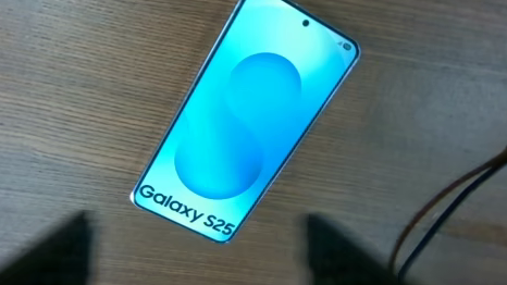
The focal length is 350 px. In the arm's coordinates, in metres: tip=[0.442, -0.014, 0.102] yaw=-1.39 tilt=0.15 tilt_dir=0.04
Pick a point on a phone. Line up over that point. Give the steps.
Phone: pixel (281, 61)
Spot straight below the gripper: (200, 105)
Offset right in the image: about 0.043 m
Offset up in the image: about 0.027 m
Image right, in the arm's axes = (cos(yaw), sin(yaw)) = (cos(-1.39), sin(-1.39)) = (0.180, -0.984)
Image up, in the arm's axes = (-sin(yaw), cos(yaw)) = (0.984, 0.180)
Move = offset right * image right + offset up * image up = 0.043 * (0.180, -0.984) + 0.027 * (0.984, 0.180) = (0.034, -0.037) m
New position = tip + move = (0.442, -0.014) + (0.034, -0.037) = (0.476, -0.051) m
Length of the move = sqrt(0.034^2 + (-0.037)^2) = 0.050 m
Already lined up (within 0.02 m)? 0.050 >= 0.02, so no
